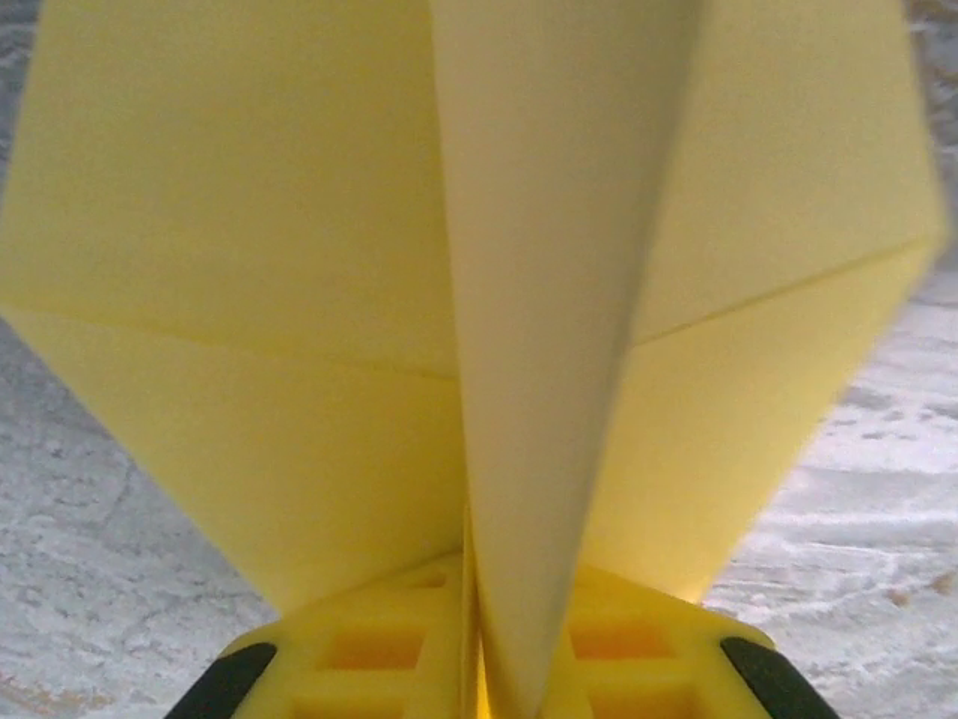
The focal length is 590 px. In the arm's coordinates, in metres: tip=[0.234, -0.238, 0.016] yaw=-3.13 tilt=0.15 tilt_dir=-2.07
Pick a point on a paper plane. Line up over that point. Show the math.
Paper plane: at (301, 300)
Where the gripper would land: (493, 573)
Error right in the picture: about -0.025 m
Error up in the picture: about 0.046 m
Picture right, in the arm's axes = (cos(yaw), sin(yaw)) = (cos(-3.13), sin(-3.13)) = (-1.000, -0.012)
Picture up, in the arm's axes = (-sin(yaw), cos(yaw)) = (0.012, -1.000)
Move = error right * picture right + error up * picture up = -0.025 * (-1.000, -0.012) + 0.046 * (0.012, -1.000) = (0.026, -0.046) m
New position = tip + move = (0.234, -0.238) + (0.026, -0.046) = (0.260, -0.284) m
Length of the move = sqrt(0.026^2 + (-0.046)^2) = 0.053 m
Lined up before moving (within 0.02 m)? 0.053 >= 0.02, so no
